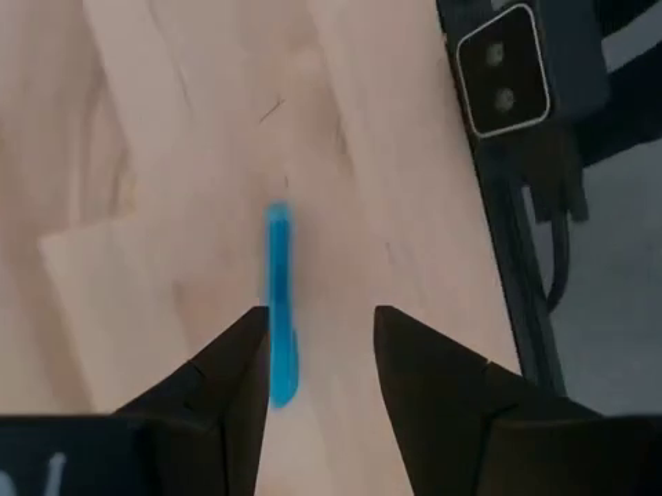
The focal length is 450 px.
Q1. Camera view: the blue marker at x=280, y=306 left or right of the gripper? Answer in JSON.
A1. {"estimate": "left"}

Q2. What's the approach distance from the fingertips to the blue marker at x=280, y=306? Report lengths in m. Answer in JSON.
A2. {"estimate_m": 0.080}

